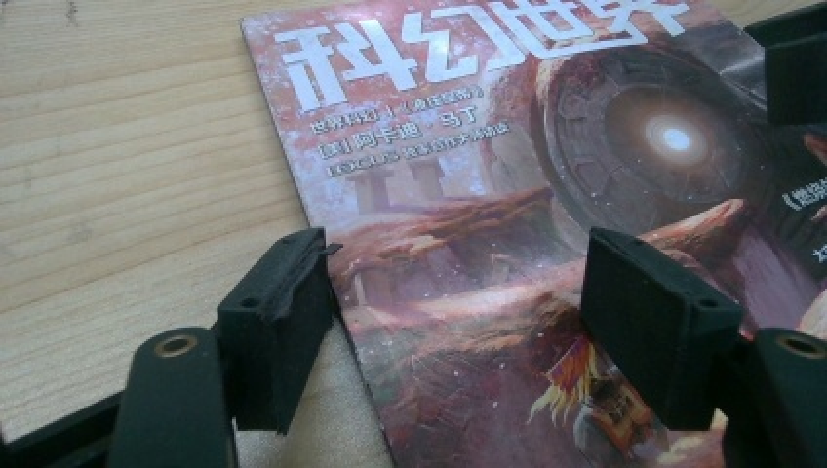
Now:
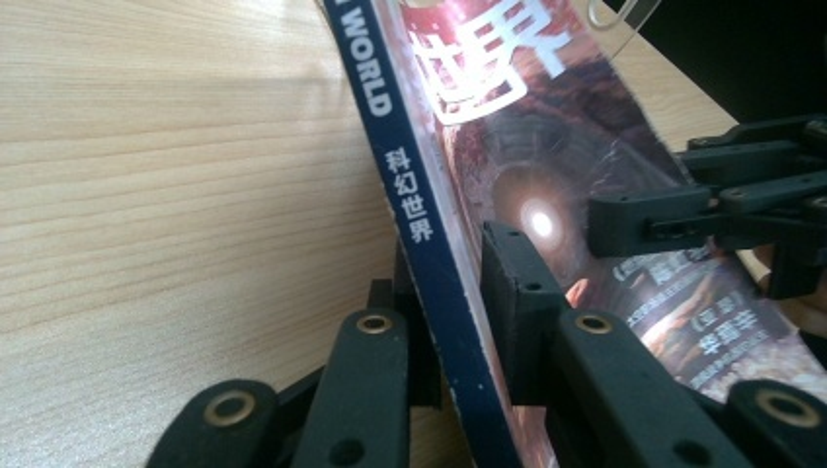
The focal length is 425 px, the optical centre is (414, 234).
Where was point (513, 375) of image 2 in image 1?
on the gripper
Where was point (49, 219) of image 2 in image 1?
[198, 139]
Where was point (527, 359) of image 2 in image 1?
on the gripper
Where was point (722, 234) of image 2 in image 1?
moved
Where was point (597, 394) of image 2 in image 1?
on the gripper
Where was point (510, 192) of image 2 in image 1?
moved
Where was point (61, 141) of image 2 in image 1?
[201, 62]
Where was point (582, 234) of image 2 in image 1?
moved
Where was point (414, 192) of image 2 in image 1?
moved
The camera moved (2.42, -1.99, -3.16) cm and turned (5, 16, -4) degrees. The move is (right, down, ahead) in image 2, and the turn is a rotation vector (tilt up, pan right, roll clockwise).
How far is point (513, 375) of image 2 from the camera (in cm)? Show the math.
In image 1: it moves with the camera, so can't triangulate
Depth ≈ 7.6 cm
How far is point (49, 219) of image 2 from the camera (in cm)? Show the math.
In image 1: (198, 139)
Lens distortion: small
Without the rotation = (198, 139) rotated by (-5, -16, 4) degrees = (33, 139)
Disparity in y = 139 - 219 = -80 px
Pixels from centre = 139 - 234 = -95 px
Depth = (focal length · move down - pixels from centre · move ahead) / disparity = (425 · (-1.99) - (-95) · (-3.16)) / (-80) = (-845.75 - 300.2) / (-80) = -1145.95 / (-80) = 14.3 cm
